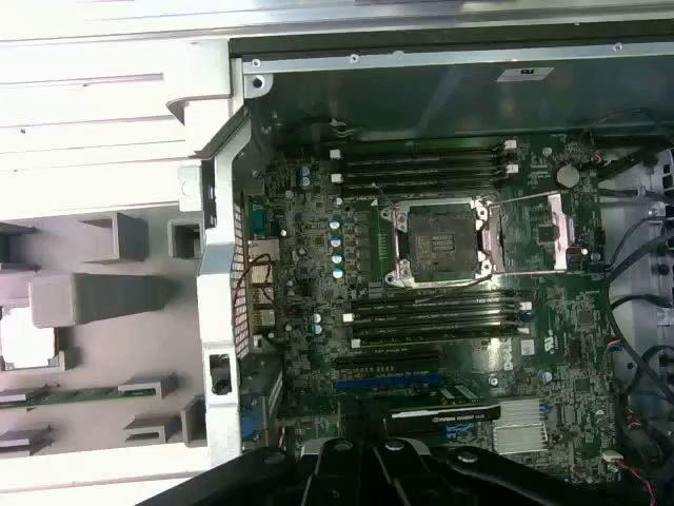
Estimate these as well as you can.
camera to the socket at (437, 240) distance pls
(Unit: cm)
Approx. 35.9 cm.
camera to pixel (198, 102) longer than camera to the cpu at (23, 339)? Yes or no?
No.
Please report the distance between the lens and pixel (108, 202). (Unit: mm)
Approx. 374 mm.
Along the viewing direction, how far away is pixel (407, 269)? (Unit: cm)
Approx. 35.6 cm.
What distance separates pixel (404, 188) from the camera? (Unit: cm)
Approx. 36.1 cm.
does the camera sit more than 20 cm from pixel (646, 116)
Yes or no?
Yes.
